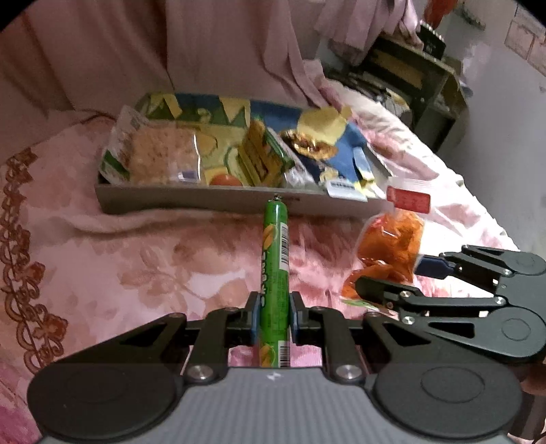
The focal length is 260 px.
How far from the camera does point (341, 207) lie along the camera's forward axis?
271 millimetres

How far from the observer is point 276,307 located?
0.448 ft

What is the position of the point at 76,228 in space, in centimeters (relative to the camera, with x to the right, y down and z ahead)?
(-17.6, -0.7, 17.2)

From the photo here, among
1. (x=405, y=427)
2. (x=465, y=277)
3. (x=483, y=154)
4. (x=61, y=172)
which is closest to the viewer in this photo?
(x=405, y=427)

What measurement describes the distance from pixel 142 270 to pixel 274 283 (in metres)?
0.115

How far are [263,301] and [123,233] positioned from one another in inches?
5.75

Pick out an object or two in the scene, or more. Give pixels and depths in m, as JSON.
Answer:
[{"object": "dark shelf", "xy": [410, 79], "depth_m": 0.674}, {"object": "pink flowered bedspread", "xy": [137, 266], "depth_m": 0.185}, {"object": "grey tray", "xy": [205, 202], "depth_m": 0.225}, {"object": "green sausage stick", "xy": [275, 260], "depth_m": 0.152}, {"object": "bag", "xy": [389, 246], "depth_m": 0.184}]

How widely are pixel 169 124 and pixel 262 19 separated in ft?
1.095

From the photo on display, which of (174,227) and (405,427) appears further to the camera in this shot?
(174,227)

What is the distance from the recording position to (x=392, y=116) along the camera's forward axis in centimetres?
48.5

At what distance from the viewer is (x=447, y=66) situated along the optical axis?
537 millimetres

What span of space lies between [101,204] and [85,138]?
14.9cm

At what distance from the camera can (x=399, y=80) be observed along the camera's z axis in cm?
70.6

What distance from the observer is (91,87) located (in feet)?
0.939

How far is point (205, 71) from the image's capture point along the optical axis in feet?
1.464

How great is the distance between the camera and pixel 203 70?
444mm

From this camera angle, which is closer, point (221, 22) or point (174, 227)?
point (174, 227)

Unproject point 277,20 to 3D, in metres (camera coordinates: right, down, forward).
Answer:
(0.004, -0.450, 0.385)
